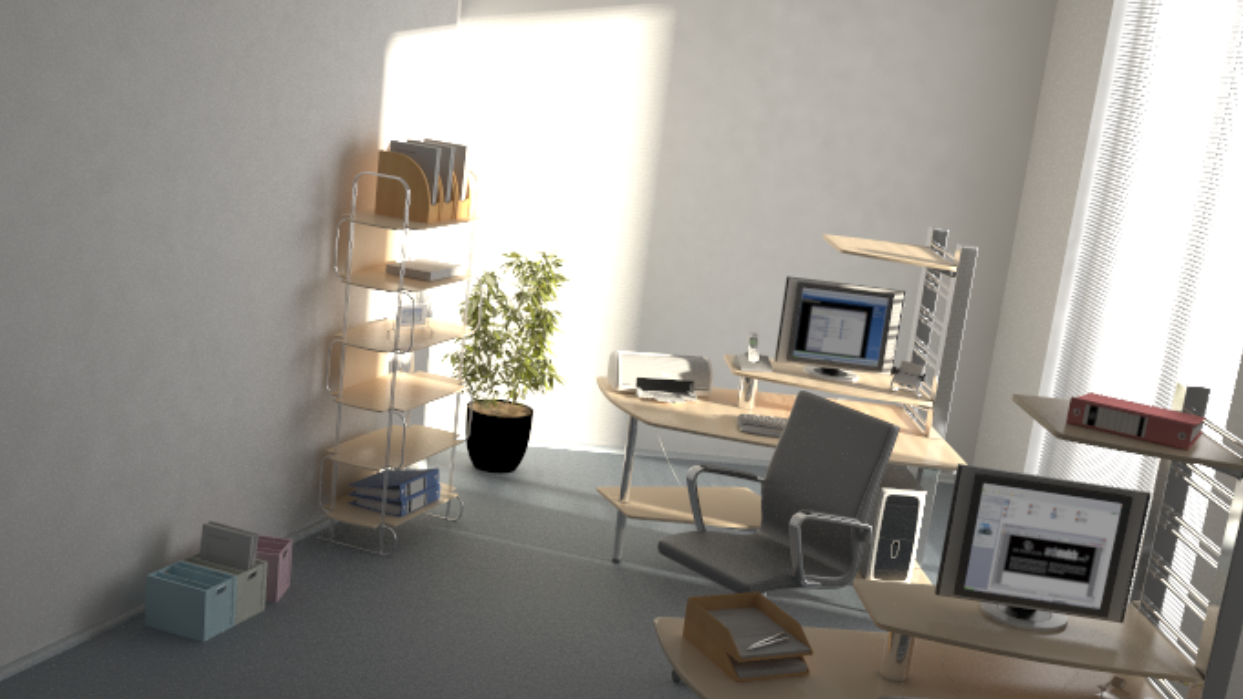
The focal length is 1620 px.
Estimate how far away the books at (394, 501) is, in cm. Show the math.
Edges: (349, 502), (439, 499)
Physical size ≈ 39.0 cm
Size in pixels = √((439 - 349)² + (502 - 499)²) = 90 px
Depth = focal length × physical size / size in pixels = 1620 × 39.0 / 90 = 702.0 cm
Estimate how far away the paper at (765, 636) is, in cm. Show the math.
Edges: (710, 613), (807, 652)
Physical size ≈ 28.1 cm
Size in pixels = √((807 - 710)² + (652 - 613)²) = 105 px
Depth = focal length × physical size / size in pixels = 1620 × 28.1 / 105 = 433.5 cm
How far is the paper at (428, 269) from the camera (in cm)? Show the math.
Edges: (385, 266), (460, 274)
Physical size ≈ 32.1 cm
Size in pixels = √((460 - 385)² + (274 - 266)²) = 75 px
Depth = focal length × physical size / size in pixels = 1620 × 32.1 / 75 = 693.4 cm
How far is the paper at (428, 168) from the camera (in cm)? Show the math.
Edges: (391, 141), (436, 203)
Physical size ≈ 31.2 cm
Size in pixels = √((436 - 391)² + (203 - 141)²) = 77 px
Depth = focal length × physical size / size in pixels = 1620 × 31.2 / 77 = 656.4 cm
